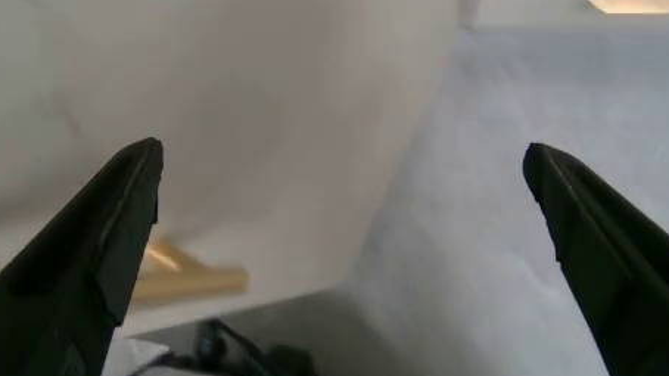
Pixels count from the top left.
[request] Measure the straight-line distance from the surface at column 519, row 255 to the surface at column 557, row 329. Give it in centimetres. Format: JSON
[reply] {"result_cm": 10.8}
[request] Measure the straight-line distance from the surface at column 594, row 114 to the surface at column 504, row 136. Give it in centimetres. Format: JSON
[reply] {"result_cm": 12.9}
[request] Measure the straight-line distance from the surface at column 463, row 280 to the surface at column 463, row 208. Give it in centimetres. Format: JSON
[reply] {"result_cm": 10.5}
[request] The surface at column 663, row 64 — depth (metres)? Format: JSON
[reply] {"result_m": 0.715}
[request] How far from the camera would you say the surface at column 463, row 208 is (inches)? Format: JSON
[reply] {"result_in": 28.8}
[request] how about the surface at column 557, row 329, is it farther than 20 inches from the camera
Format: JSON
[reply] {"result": true}
